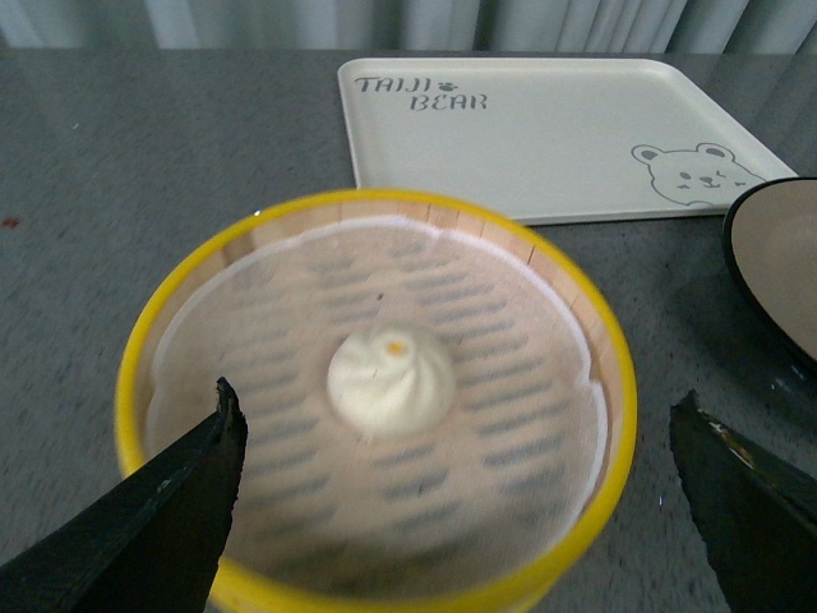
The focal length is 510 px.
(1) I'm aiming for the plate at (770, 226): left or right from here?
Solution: Right.
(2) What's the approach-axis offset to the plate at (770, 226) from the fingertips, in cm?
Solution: 25.4 centimetres.
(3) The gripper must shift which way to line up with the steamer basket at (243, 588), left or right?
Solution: Left.
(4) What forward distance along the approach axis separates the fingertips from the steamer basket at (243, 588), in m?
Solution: 0.015 metres.
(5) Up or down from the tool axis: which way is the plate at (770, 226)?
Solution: Down.
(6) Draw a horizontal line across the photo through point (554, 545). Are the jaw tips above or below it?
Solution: Above.
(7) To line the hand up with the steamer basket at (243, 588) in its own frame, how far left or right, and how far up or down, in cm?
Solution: Left: 5.9 centimetres and down: 8.0 centimetres.
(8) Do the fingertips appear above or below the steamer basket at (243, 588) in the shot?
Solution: Above.
